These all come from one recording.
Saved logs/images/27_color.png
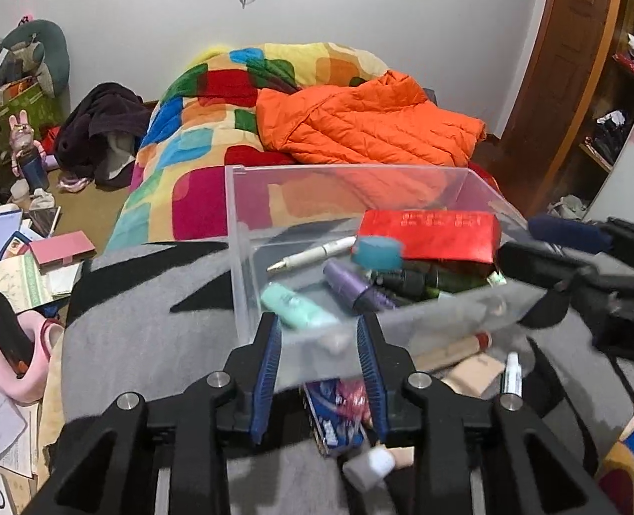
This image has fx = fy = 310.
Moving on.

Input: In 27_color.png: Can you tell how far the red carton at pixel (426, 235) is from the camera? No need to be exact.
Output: 252 mm
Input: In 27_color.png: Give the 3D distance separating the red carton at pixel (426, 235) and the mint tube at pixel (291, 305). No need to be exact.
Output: 129 mm
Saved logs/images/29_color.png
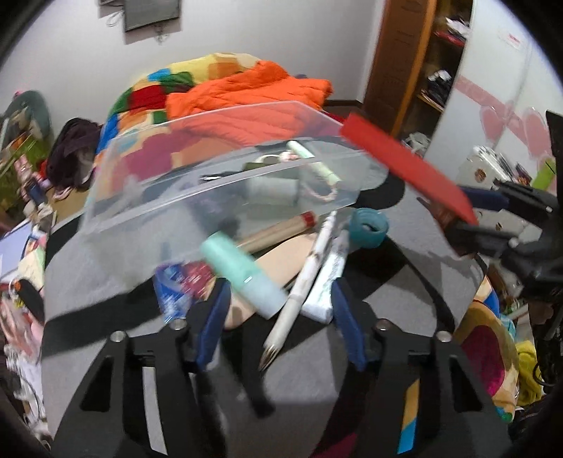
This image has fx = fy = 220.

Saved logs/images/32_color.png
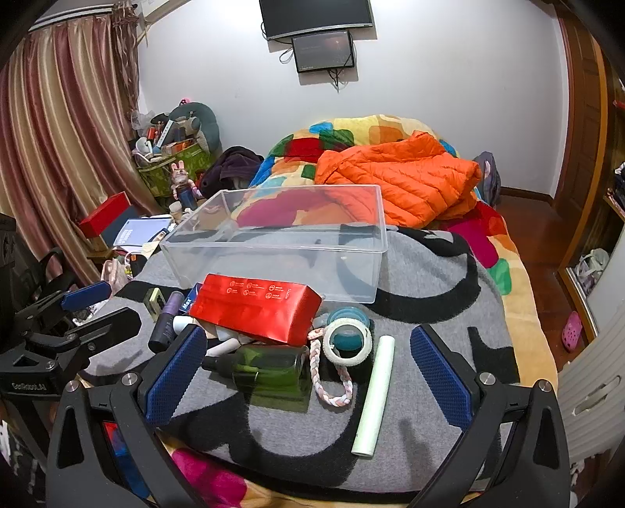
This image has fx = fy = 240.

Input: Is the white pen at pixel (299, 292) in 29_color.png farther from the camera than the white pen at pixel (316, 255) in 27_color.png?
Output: no
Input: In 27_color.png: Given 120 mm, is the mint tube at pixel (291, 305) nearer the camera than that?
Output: no
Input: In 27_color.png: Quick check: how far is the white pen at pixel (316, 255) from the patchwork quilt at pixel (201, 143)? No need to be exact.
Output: 448 mm
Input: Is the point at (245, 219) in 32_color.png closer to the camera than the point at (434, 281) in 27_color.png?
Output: no
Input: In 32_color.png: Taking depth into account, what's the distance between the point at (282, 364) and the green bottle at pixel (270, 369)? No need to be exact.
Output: 10 mm
